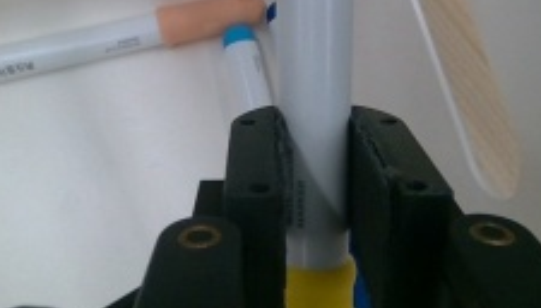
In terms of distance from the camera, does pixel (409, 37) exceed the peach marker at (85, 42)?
no
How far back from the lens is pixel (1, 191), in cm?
Depth: 21.4 centimetres.
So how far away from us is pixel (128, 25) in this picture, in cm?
About 21.8 centimetres.
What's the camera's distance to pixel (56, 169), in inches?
Around 8.5 inches.
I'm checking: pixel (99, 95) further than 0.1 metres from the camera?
yes
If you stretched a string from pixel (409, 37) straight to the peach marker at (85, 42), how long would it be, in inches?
The distance is about 5.3 inches.
